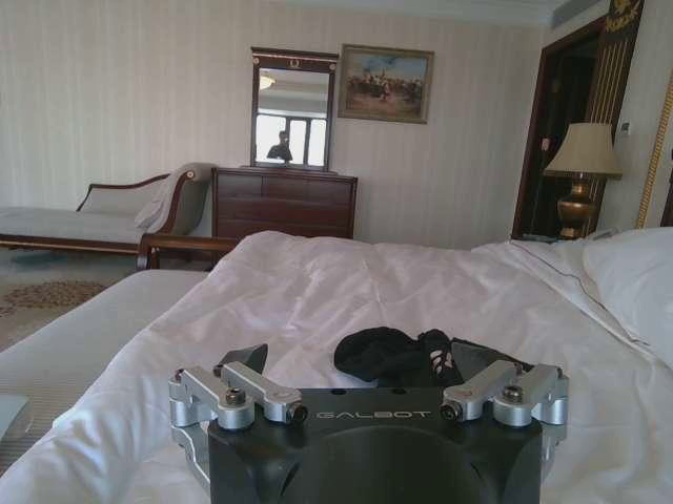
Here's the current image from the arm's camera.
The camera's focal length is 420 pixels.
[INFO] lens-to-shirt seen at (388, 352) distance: 0.69 metres.
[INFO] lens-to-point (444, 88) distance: 3.66 metres.
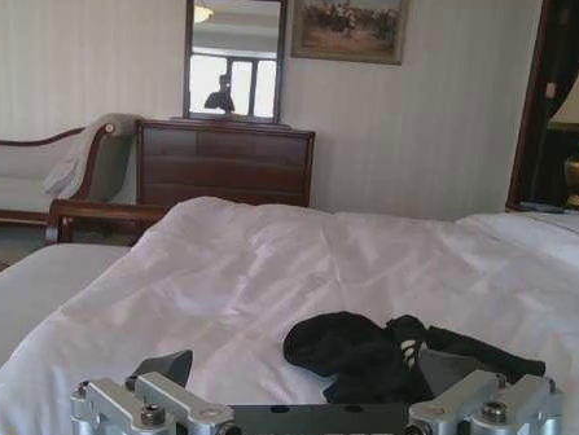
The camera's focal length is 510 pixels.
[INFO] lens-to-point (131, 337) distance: 0.70 metres.
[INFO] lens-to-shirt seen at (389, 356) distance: 0.64 metres.
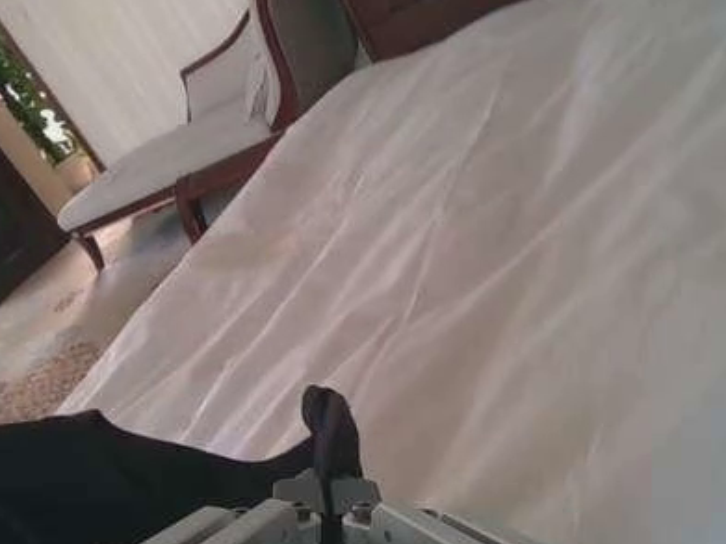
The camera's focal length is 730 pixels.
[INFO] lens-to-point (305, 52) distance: 2.99 metres.
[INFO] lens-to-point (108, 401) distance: 0.75 metres.
